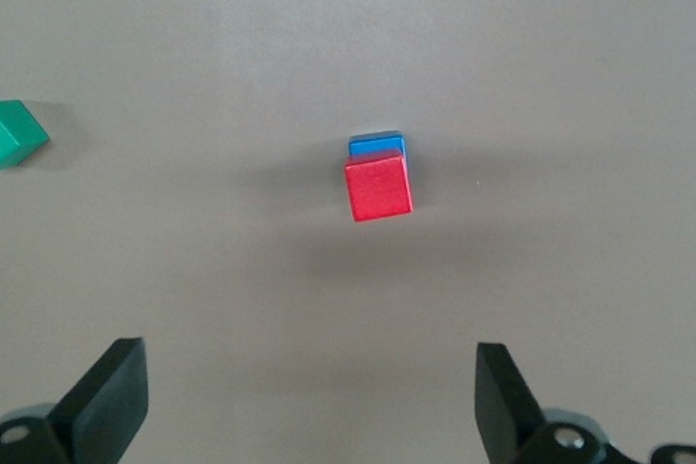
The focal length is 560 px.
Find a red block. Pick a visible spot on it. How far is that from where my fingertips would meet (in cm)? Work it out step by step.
Where the fingertips would meet: pixel (316, 354), depth ≈ 16.4 cm
Red block: pixel (376, 176), depth ≈ 45.9 cm
Forward = object depth − fingertip depth = 45.9 − 16.4 = 29.5 cm
Right of the fingertips ≈ 3.0 cm
Down from the fingertips ≈ -3.9 cm
Total distance = √(forward² + right² + down²) = √(29.5² + 3.0² + (-3.9)²) = 29.9 cm
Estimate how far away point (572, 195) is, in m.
0.556
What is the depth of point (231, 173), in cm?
55.9
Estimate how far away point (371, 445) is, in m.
0.599
